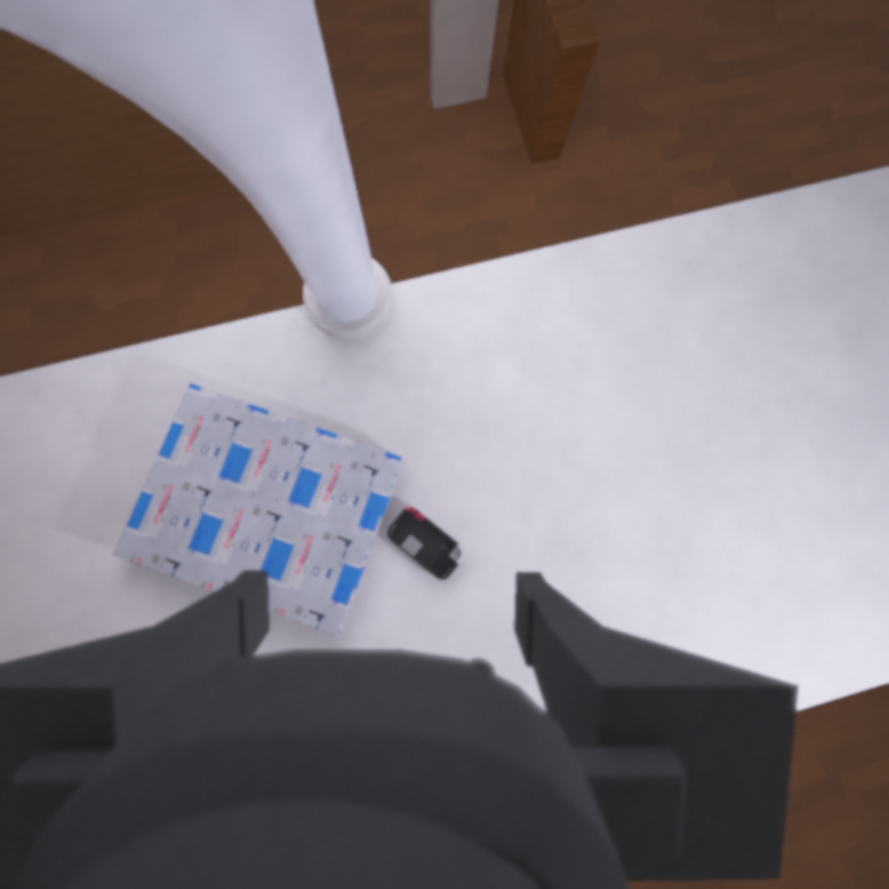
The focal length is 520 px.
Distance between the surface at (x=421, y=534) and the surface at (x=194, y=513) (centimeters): 21.0
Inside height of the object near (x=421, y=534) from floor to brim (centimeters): 1.1
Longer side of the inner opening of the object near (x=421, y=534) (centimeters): 6.7
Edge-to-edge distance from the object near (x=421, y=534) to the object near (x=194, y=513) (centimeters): 0.8
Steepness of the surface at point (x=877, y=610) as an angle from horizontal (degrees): 0
